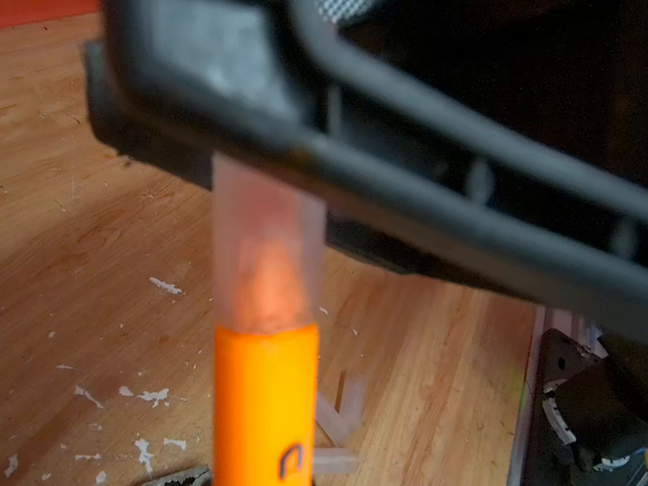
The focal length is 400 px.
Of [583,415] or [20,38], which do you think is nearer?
[583,415]

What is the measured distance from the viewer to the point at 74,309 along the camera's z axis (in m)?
0.27

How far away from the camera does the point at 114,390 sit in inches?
9.70

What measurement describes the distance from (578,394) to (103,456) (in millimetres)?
362

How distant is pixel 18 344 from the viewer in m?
0.24

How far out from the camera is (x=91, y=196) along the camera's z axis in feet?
1.14

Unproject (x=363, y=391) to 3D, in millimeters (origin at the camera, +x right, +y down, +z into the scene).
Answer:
(29, 108, 320)

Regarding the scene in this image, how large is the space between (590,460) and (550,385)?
0.06m

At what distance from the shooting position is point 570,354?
448 millimetres

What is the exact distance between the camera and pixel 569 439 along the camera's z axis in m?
0.36

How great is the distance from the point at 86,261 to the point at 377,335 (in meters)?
0.26

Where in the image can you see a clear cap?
(266, 246)

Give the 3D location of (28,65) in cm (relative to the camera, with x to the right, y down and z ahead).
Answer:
(-35.4, -20.0, 44.0)

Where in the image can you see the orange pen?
(264,453)

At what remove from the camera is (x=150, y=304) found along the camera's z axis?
0.30 metres

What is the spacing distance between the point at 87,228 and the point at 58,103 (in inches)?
7.43

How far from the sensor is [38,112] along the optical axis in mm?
395

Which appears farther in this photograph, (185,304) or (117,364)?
(185,304)

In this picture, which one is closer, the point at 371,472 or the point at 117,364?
the point at 117,364
